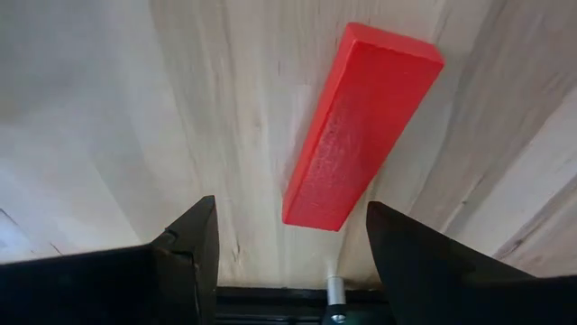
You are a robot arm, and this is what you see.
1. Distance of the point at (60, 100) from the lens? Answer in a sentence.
The camera depth at the point at (60, 100) is 4.1 inches.
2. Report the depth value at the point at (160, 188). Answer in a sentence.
The range from the camera to the point at (160, 188) is 5.4 inches.
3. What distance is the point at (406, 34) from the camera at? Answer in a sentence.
From the lens, the point at (406, 34) is about 3.4 inches away.
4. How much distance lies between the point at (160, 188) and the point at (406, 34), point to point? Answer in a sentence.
distance from the point at (160, 188) to the point at (406, 34) is roughly 4.7 inches
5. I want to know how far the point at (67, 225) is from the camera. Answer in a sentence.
Looking through the camera, the point at (67, 225) is about 6.3 inches away.
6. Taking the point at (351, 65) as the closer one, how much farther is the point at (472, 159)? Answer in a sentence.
How much farther the point at (472, 159) is than the point at (351, 65) from the camera: 1.7 inches.
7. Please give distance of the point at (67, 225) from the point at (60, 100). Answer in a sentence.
The segment joining the point at (67, 225) and the point at (60, 100) has a length of 3.5 inches.
